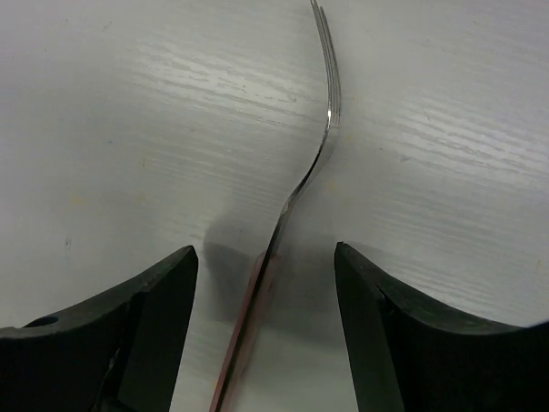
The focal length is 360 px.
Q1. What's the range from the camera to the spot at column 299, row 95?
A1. 14.3 cm

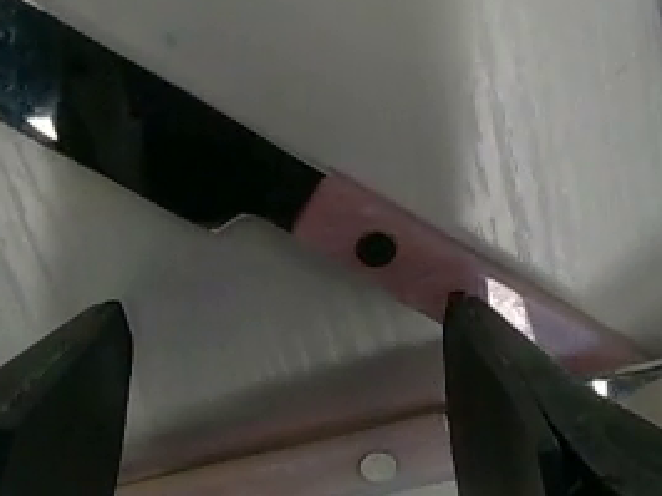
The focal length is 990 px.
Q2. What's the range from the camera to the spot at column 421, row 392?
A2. 16.6 cm

